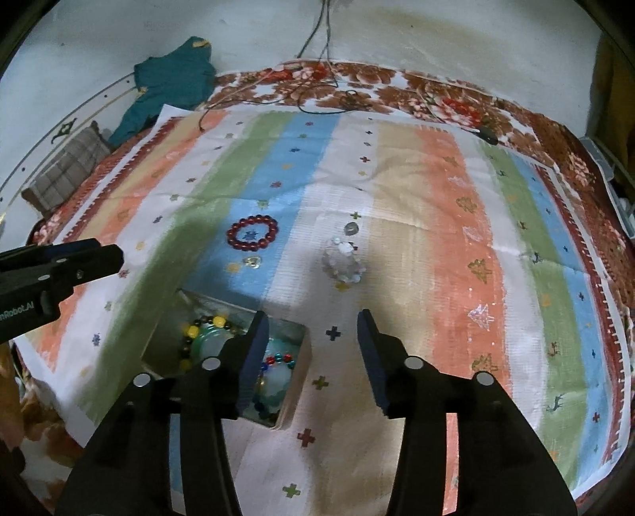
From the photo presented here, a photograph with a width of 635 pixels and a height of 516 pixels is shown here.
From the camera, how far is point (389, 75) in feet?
2.13

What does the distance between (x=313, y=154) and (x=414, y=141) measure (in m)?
0.24

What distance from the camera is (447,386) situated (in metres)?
0.07

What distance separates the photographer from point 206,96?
0.70 meters

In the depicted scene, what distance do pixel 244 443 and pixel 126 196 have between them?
54.2 centimetres

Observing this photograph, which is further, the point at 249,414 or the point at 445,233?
the point at 445,233

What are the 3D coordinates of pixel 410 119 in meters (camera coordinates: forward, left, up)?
(0.556, -0.256, 0.385)

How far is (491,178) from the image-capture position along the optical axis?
1.349ft

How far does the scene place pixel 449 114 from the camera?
0.57 m

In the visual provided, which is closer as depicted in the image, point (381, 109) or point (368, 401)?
point (368, 401)

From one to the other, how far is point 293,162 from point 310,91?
16.87 inches

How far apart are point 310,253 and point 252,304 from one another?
3.83 inches

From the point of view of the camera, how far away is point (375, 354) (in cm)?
8.8

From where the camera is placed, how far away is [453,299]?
26.6 centimetres

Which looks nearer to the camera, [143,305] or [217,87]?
[143,305]

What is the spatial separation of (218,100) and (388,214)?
0.76 meters

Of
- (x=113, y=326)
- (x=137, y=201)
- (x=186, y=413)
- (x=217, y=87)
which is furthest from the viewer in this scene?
(x=217, y=87)

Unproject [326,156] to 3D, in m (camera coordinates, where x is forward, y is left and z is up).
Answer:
(0.443, -0.018, 0.199)

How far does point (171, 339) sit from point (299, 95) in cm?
75.0

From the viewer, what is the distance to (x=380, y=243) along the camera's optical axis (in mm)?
315

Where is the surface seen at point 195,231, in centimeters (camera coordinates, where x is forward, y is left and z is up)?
(34.2, 18.8, 4.3)

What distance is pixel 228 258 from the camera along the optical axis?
1.035 ft

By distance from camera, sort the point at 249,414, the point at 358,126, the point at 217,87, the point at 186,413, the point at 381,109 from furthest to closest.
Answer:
the point at 217,87
the point at 381,109
the point at 358,126
the point at 249,414
the point at 186,413
